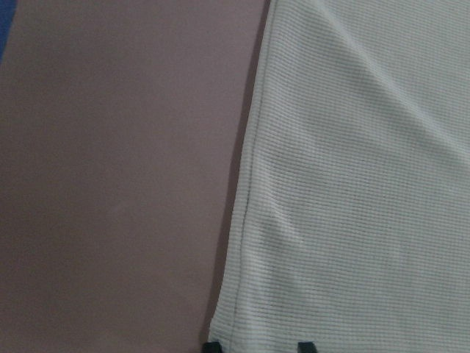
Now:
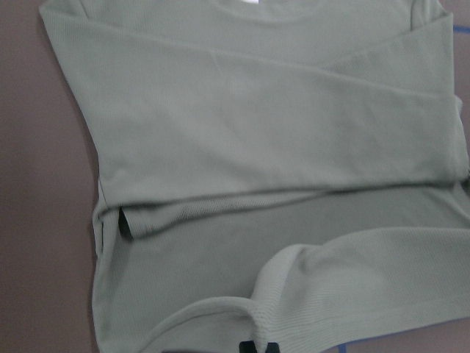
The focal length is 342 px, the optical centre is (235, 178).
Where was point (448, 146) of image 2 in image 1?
out of view
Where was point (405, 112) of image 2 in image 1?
out of view
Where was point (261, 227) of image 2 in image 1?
out of view
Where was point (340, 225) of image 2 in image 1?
out of view
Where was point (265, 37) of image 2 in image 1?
out of view
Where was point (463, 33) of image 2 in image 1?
out of view
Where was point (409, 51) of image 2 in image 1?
out of view
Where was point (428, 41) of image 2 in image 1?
out of view
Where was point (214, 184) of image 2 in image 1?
out of view
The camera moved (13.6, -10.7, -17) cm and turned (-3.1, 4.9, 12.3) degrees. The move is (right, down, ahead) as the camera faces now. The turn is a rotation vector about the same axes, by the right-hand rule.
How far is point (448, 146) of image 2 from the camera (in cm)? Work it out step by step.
In image 1: out of view, so can't triangulate
Estimated depth ≈ 48.4 cm
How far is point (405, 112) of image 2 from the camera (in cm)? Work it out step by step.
In image 1: out of view, so can't triangulate
Estimated depth ≈ 47.0 cm
